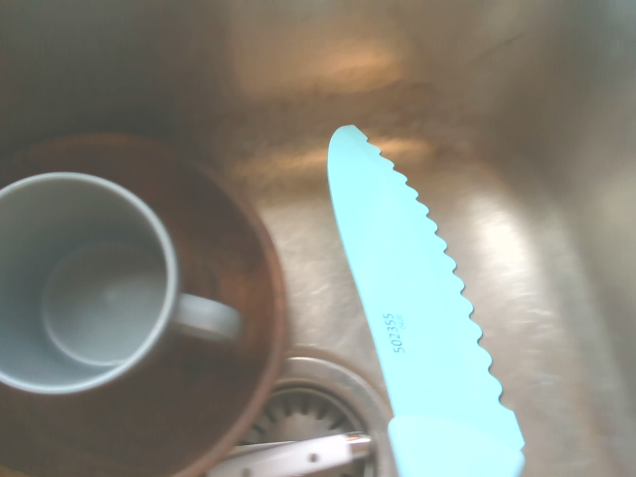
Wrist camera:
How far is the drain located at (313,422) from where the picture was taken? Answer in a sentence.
I'd estimate 35.3 centimetres.
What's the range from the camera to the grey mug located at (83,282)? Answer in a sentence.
That's 31.5 centimetres.
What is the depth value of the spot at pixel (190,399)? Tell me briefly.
Looks like 32.0 centimetres.
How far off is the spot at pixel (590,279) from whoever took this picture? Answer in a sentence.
That's 33.8 centimetres.
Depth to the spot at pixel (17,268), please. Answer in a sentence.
The spot at pixel (17,268) sits about 28.9 centimetres away.
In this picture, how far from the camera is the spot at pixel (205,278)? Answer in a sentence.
It's 34.0 centimetres away.
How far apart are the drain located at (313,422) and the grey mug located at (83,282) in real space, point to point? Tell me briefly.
approx 15.1 centimetres
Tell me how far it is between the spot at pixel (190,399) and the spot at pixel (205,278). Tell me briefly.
Around 6.6 centimetres, point to point.
